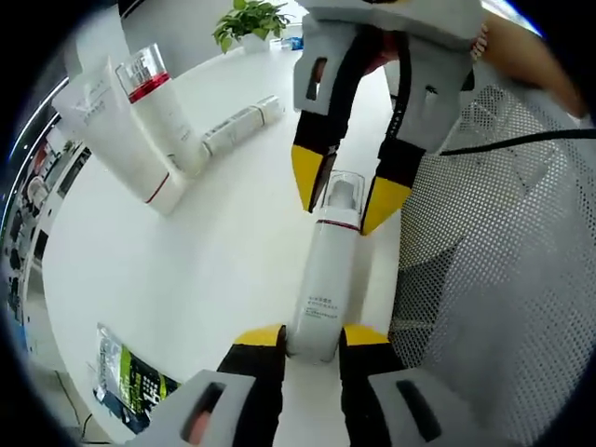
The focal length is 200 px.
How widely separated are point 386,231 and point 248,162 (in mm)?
156

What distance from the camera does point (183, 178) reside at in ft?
0.625

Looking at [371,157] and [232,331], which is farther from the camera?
[371,157]

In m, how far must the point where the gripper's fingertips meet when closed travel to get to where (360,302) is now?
0.040

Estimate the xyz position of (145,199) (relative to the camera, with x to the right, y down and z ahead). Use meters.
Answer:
(-0.157, -0.035, 0.141)

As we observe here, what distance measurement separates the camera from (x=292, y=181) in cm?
18.0

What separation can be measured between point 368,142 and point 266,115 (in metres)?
0.135

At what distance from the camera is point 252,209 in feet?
0.551

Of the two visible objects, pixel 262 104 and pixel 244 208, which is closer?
pixel 244 208

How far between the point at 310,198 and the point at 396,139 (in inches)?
2.59

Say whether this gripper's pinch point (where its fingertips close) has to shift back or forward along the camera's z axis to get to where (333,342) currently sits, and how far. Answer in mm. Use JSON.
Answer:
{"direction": "back", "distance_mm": 28}

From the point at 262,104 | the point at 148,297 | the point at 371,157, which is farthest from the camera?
the point at 262,104

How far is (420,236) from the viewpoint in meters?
0.149

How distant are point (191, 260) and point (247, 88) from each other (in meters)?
0.384

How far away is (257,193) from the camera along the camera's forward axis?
176 mm

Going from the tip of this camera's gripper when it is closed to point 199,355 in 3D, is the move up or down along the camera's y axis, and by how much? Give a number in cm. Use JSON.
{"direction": "down", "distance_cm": 4.0}

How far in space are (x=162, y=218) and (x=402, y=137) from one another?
0.228 metres

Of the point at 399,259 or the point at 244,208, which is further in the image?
the point at 244,208

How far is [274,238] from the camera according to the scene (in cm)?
15.4

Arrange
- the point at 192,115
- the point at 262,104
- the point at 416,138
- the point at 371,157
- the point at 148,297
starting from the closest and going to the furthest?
the point at 416,138, the point at 148,297, the point at 371,157, the point at 262,104, the point at 192,115

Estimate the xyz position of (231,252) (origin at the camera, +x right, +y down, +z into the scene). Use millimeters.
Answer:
(-61, 14, 150)

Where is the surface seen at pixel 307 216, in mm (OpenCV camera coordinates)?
(1, -16, 161)

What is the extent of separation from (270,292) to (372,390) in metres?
0.101

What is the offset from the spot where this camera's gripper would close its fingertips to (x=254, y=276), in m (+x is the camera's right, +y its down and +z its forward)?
(-0.036, -0.020, 0.016)

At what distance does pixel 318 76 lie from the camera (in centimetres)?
7.9

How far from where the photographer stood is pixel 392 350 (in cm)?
6.9

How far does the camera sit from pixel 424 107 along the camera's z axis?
6.5 centimetres
